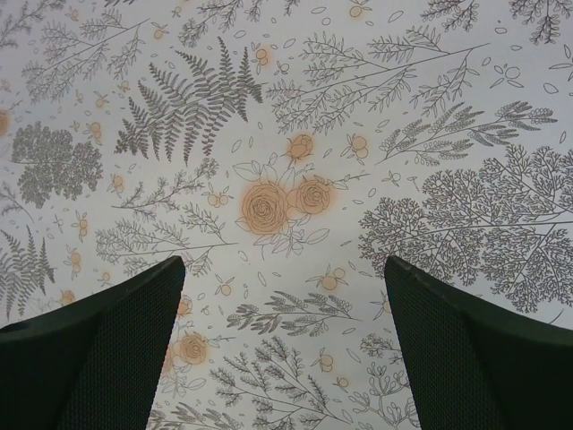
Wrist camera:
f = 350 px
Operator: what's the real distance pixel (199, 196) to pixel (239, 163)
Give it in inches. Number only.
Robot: 1.9
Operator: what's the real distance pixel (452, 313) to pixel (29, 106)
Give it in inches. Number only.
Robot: 17.7
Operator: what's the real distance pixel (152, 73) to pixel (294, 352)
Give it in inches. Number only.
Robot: 10.7
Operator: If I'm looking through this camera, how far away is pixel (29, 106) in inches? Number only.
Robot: 14.6
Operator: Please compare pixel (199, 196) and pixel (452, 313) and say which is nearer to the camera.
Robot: pixel (452, 313)
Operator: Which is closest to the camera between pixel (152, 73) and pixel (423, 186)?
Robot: pixel (423, 186)
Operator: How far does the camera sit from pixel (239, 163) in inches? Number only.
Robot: 11.4
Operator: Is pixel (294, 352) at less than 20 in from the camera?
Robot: yes
